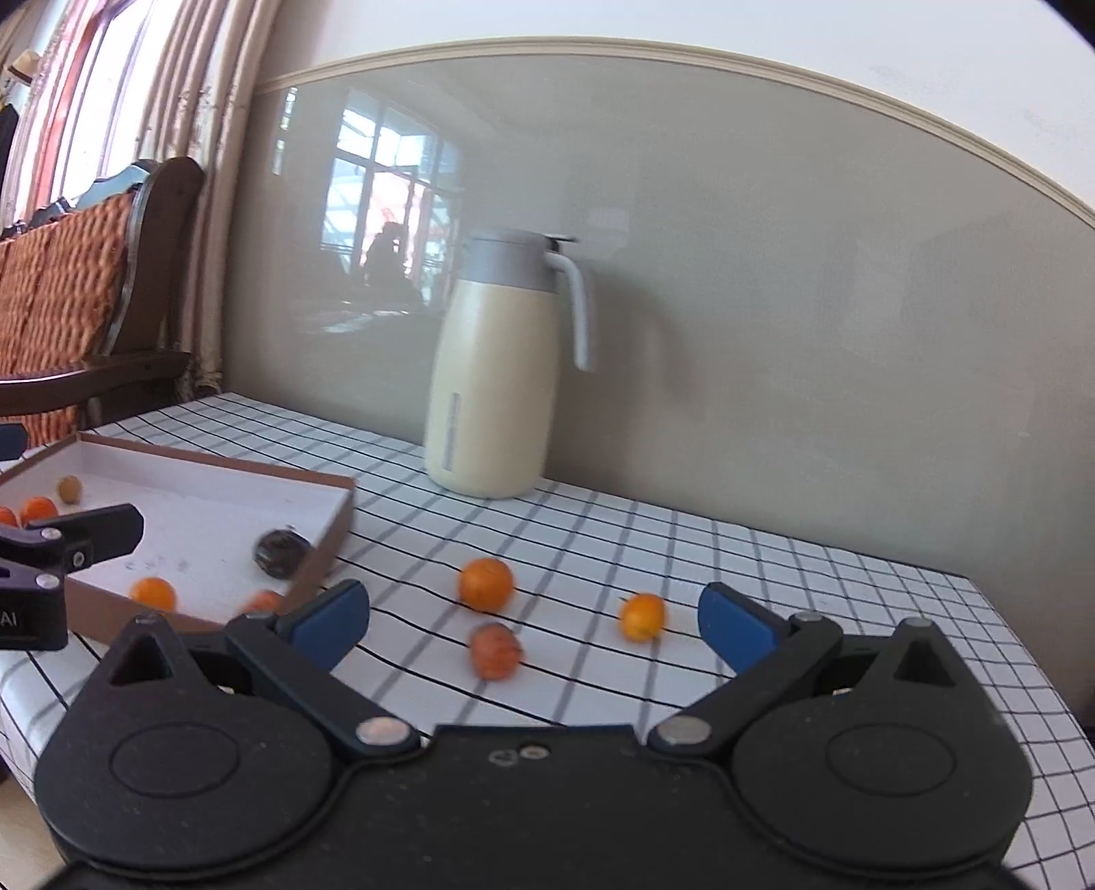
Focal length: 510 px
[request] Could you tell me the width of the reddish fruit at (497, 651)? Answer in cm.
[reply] 3.2 cm
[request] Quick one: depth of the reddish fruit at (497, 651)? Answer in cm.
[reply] 27.5 cm
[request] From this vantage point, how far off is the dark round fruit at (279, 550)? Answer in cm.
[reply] 32.5 cm
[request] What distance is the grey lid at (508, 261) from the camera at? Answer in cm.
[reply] 46.5 cm
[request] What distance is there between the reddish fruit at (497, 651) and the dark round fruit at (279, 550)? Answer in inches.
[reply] 6.8 in
